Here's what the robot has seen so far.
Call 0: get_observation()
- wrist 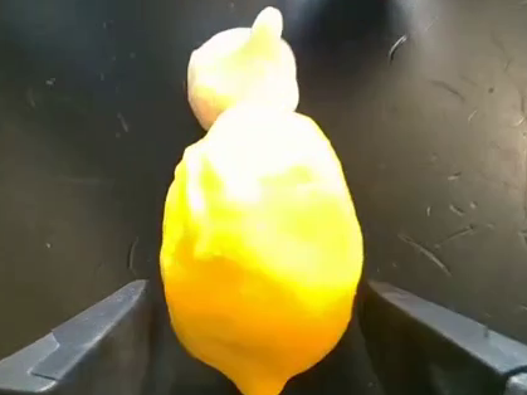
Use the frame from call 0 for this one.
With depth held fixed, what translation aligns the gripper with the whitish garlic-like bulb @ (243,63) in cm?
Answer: That's 0.5 centimeters to the left and 5.9 centimeters up.
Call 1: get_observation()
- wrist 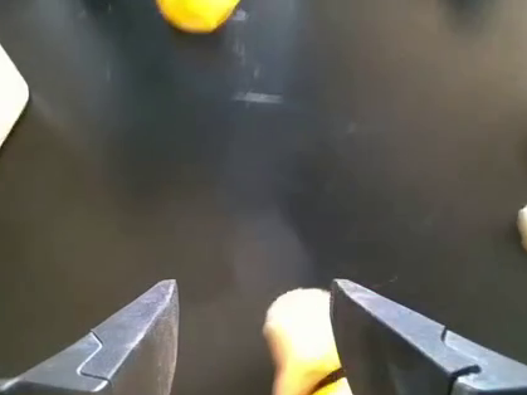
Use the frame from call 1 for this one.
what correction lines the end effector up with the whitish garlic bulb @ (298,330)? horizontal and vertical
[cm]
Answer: Slide 2.5 centimeters to the right and 5.9 centimeters down.
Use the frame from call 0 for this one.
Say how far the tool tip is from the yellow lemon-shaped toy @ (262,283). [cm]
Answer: roughly 3.0 centimeters
